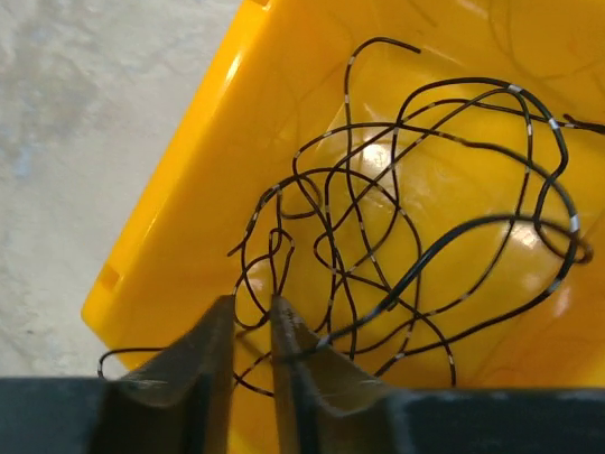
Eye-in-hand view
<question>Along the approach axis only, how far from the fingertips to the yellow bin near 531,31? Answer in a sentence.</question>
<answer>Moving straight along its axis, the tool tip reaches the level of the yellow bin near 531,31 after 3 centimeters.</answer>
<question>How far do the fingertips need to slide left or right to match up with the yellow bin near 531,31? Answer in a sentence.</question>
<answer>The sideways correction needed to align the end effector with the yellow bin near 531,31 is 7 centimeters to the right.</answer>
